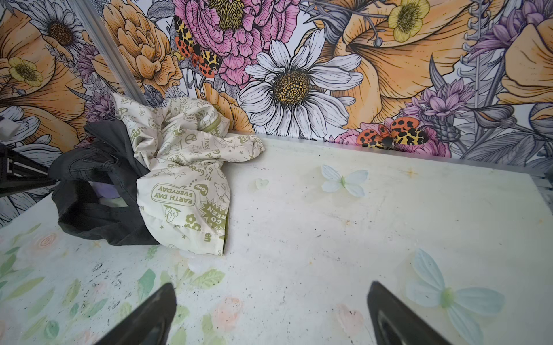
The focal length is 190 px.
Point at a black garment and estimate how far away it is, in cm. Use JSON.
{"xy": [98, 218], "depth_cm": 42.3}
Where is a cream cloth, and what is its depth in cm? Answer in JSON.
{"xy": [185, 167], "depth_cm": 41.3}
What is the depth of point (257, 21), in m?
0.439
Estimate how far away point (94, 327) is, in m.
0.306
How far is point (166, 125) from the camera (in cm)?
53.9
